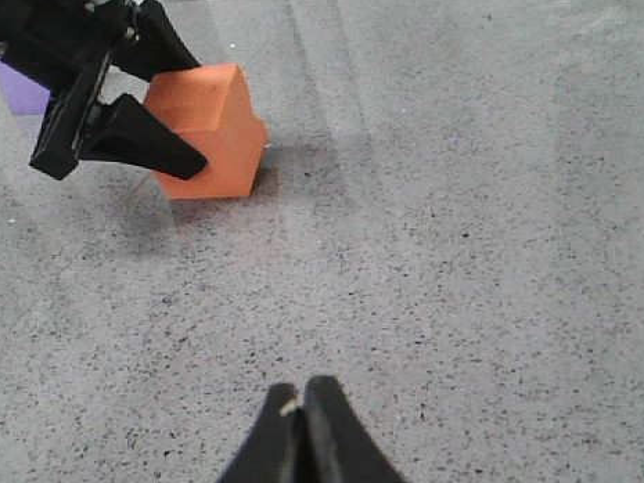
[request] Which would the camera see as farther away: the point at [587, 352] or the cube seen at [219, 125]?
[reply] In terms of distance to the camera, between the point at [587, 352] and the cube seen at [219, 125] the larger belongs to the cube seen at [219, 125].
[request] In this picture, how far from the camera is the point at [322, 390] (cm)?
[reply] The distance between the lens and the point at [322, 390] is 10.8 cm.
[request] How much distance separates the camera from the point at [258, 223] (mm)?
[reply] The camera sees the point at [258, 223] at a depth of 414 mm.
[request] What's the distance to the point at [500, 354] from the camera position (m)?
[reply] Seen from the camera, the point at [500, 354] lies at a depth of 0.292 m.
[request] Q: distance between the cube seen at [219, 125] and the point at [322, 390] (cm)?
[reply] A string stretched from the cube seen at [219, 125] to the point at [322, 390] would measure 31.8 cm.
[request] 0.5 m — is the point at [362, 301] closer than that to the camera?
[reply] yes
